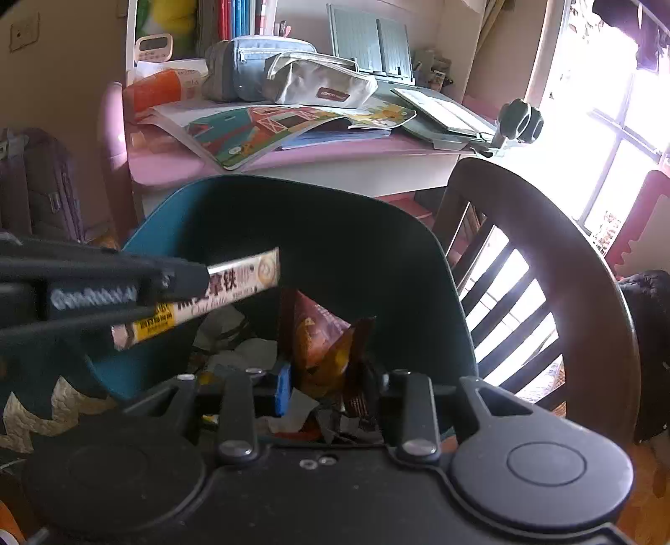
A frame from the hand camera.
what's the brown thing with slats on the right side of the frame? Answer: It's a wooden chair back.
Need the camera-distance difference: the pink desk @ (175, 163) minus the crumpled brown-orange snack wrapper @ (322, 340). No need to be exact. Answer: 15 cm
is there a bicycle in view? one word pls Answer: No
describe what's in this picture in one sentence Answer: A black gripper holds a small printed wrapper over a dark teal bin with other wrappers in it, with a wooden chair and a cluttered pink desk behind.
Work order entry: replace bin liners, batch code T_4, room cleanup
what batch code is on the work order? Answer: The batch code is T_4.
